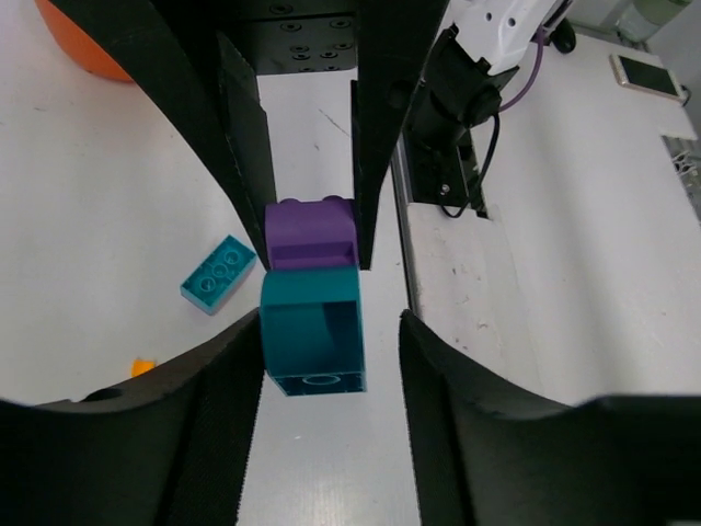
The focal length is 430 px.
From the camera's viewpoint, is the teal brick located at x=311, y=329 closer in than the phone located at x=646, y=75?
yep
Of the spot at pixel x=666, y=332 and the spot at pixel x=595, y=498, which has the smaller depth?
spot at pixel x=595, y=498
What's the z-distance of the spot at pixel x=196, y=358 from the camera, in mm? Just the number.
98
